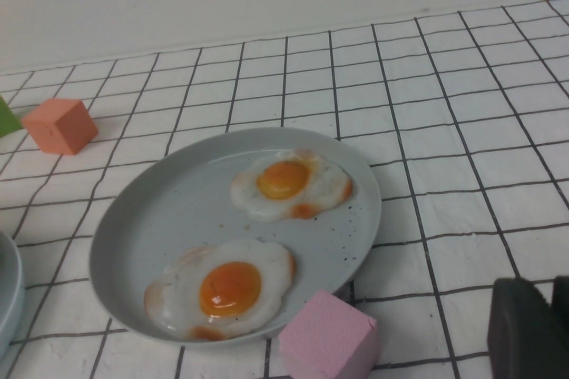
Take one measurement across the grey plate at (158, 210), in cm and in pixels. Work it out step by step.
Actual span ≈ 18.4 cm
Edge pixels: (117, 320), (354, 149)
Span in pixels = √((354 - 117)² + (320 - 149)²) = 292 px
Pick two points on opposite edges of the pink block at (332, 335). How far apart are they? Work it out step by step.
Actual span ≈ 4.5 cm
Edge pixels: (279, 335), (379, 335)
Span in pixels = 379 - 279 = 100 px
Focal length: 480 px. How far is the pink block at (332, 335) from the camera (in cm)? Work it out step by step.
Distance = focal length × actual span / span in pixels = 480 × 4.5 / 100 = 21.6 cm
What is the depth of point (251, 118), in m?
0.420
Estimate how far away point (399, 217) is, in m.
0.310
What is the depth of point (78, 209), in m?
0.358
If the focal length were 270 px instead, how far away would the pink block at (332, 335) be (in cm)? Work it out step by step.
Distance = focal length × actual span / span in pixels = 270 × 4.5 / 100 = 12.2 cm
